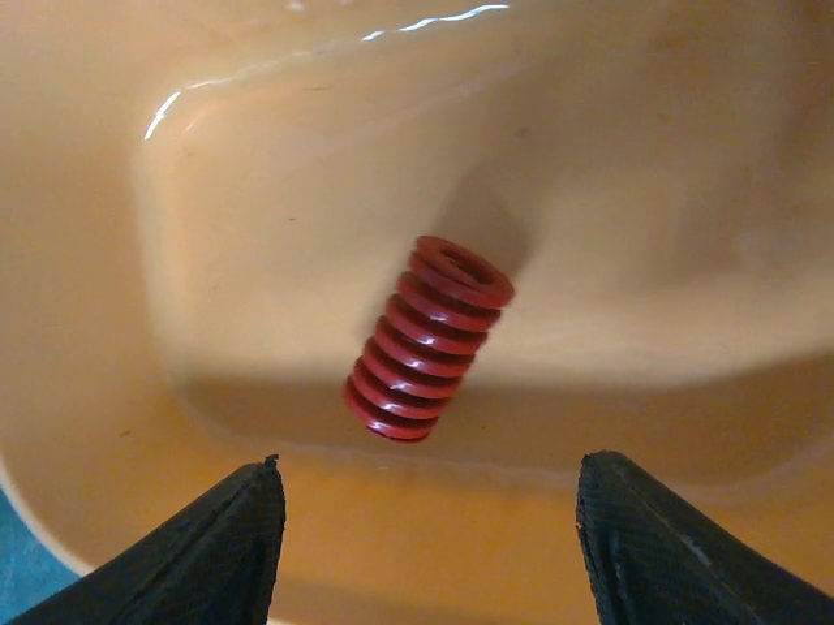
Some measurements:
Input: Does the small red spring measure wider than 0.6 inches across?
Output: yep
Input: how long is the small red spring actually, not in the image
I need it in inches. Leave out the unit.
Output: 2.2
